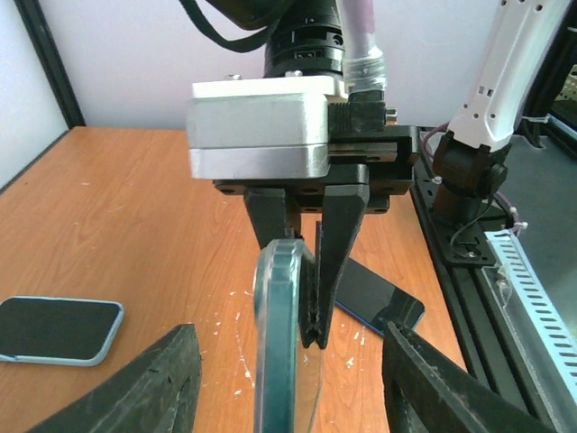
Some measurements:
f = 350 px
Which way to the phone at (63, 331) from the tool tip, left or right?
Should be left.
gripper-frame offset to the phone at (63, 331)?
It's 25.4 cm to the left, 20.9 cm down and 22.9 cm forward.
